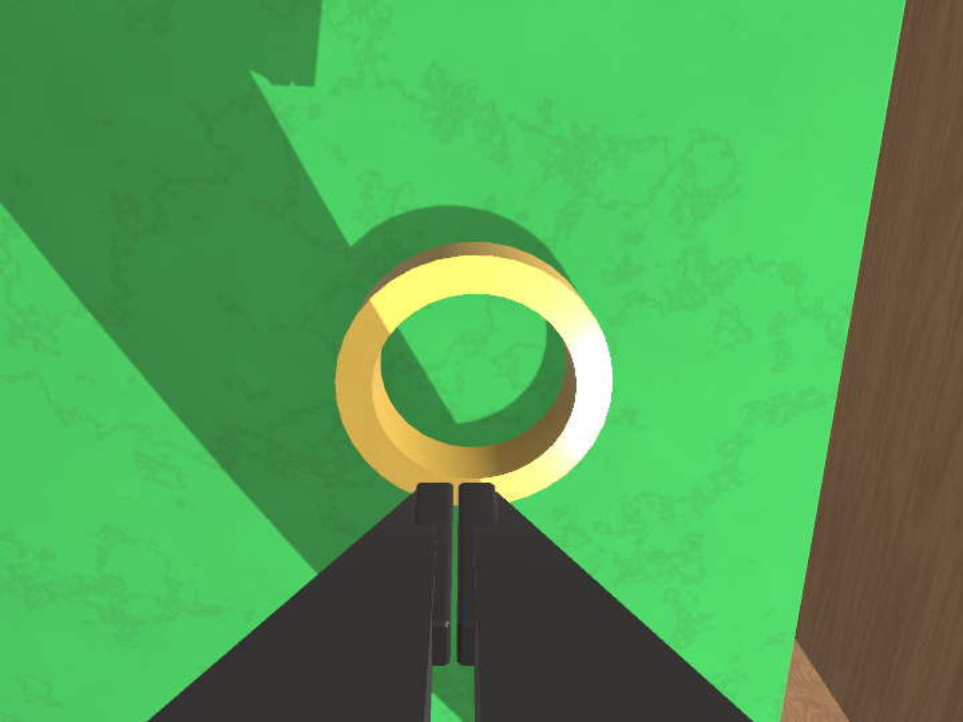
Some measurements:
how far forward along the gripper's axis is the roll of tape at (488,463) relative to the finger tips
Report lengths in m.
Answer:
Roughly 0.12 m ahead of the tips.
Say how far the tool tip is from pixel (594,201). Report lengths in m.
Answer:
It measures 0.15 m.
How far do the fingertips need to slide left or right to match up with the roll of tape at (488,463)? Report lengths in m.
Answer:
0.01 m to the right, roughly.
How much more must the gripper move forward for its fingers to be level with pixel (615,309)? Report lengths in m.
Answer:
About 0.13 m along the axis.
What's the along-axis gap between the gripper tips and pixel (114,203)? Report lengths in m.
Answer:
Still 0.13 m.
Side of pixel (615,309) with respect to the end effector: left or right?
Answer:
I'm going with right.
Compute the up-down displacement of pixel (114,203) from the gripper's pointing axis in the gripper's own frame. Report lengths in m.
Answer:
Move 0.03 m up.
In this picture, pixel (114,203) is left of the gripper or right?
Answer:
Left, I think.
